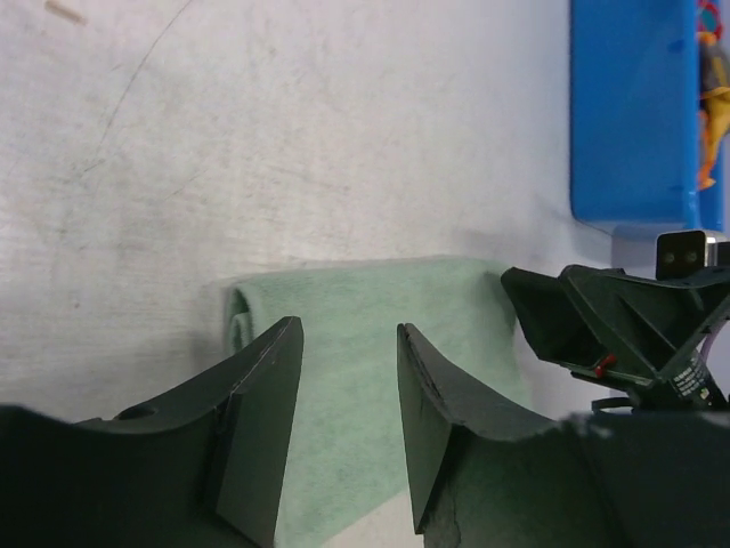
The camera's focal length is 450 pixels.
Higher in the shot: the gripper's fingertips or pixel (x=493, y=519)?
the gripper's fingertips
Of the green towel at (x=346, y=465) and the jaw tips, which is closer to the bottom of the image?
the green towel at (x=346, y=465)
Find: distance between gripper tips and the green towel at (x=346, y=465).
13 centimetres
